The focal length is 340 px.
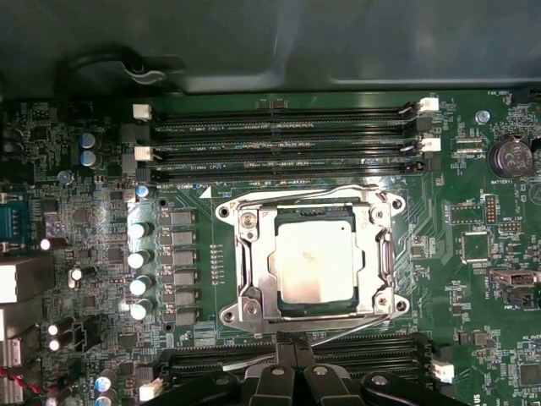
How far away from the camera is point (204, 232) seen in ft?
0.58

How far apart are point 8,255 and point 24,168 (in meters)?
0.04

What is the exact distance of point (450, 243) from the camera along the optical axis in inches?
7.31

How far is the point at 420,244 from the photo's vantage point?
0.18m

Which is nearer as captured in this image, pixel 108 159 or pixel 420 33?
pixel 420 33

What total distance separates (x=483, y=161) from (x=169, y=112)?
0.577 feet

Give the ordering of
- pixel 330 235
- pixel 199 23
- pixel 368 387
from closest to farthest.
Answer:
pixel 368 387
pixel 199 23
pixel 330 235

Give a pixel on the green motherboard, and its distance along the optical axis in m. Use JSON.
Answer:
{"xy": [473, 279], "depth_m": 0.186}

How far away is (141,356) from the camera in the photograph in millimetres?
176

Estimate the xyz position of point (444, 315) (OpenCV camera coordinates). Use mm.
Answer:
(97, 61, 185)

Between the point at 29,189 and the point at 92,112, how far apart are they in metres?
0.05

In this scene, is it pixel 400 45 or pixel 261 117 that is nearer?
pixel 400 45

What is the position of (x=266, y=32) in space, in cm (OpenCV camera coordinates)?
(-0.2, -6.6, 12.7)

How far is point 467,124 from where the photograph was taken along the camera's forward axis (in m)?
0.19

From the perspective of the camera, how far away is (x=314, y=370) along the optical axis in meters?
0.11

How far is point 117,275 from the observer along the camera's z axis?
6.91 inches

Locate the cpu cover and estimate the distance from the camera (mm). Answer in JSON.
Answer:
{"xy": [268, 276], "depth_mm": 173}

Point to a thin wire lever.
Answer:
(302, 195)

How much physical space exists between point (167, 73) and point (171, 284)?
0.351ft

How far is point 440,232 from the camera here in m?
0.18
